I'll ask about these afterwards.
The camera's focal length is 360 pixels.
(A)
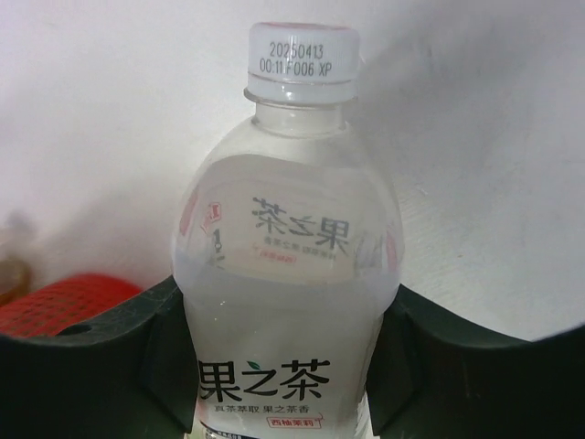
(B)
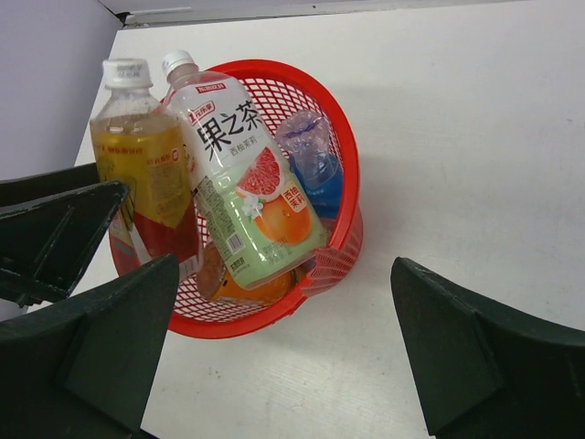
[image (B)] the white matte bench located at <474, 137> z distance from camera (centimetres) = 45.1
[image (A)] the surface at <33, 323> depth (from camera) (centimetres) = 24.7
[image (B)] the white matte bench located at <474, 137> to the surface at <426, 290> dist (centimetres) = 40.9
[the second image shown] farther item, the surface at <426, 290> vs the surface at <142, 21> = surface at <142, 21>
